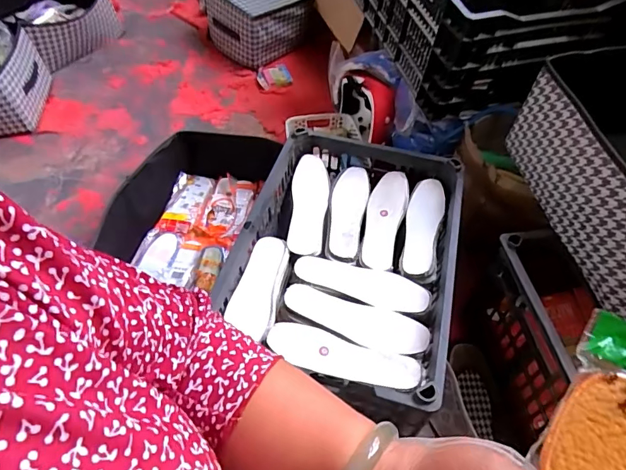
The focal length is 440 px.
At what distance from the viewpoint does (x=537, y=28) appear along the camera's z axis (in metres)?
0.785

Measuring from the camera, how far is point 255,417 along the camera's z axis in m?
0.287

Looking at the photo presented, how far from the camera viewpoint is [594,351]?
262 mm

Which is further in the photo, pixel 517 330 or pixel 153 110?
pixel 153 110

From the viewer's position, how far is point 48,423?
17.5 centimetres

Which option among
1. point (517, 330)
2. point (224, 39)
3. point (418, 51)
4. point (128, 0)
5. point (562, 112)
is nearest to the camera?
point (562, 112)

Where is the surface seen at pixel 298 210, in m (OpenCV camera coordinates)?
(-0.031, -0.051, 0.923)

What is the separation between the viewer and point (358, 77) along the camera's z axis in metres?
1.139

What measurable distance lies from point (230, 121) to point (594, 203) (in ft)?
3.381

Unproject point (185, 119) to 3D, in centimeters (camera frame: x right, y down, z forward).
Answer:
(-40.0, -36.4, 137.9)

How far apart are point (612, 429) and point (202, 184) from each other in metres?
0.993

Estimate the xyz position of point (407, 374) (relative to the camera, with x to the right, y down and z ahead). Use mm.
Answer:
(130, 192, 599)

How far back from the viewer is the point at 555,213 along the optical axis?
714 mm

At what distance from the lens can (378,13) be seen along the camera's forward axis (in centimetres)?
101.4

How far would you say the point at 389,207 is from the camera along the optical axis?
2.761 ft

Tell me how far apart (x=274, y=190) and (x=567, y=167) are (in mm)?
485

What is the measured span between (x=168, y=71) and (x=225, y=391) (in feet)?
4.983

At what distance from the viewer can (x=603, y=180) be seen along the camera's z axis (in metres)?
0.597

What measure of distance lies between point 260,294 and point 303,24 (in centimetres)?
123.0

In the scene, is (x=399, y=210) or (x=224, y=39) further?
(x=224, y=39)

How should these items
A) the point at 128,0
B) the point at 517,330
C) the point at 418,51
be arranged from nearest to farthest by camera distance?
the point at 517,330
the point at 418,51
the point at 128,0

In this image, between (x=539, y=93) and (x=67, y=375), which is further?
(x=539, y=93)

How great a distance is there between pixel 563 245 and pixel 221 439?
64.3 cm
